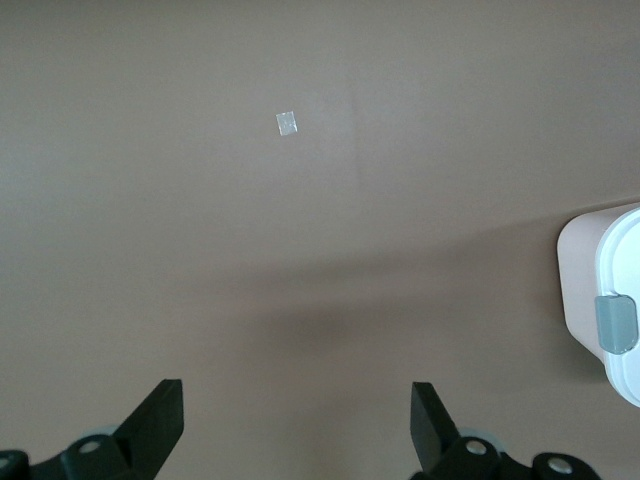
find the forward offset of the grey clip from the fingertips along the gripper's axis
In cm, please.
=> around 24.4 cm
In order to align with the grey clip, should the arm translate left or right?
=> right
